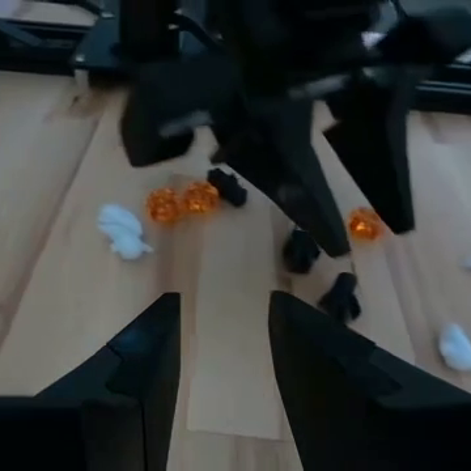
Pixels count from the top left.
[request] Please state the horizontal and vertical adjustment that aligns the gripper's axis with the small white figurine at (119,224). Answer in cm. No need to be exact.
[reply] You'd move 5 cm left and 3 cm down.
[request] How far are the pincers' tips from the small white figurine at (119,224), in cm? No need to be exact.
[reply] approx 16 cm
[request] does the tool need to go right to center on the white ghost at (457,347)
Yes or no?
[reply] Yes.
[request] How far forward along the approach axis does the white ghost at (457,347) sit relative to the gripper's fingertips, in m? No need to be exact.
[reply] 0.08 m ahead.
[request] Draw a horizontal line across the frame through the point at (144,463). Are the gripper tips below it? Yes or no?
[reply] No.
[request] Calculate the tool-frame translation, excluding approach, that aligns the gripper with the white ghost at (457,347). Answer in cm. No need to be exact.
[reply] You'd move 13 cm right and 7 cm down.
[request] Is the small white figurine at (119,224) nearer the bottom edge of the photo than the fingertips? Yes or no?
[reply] No.
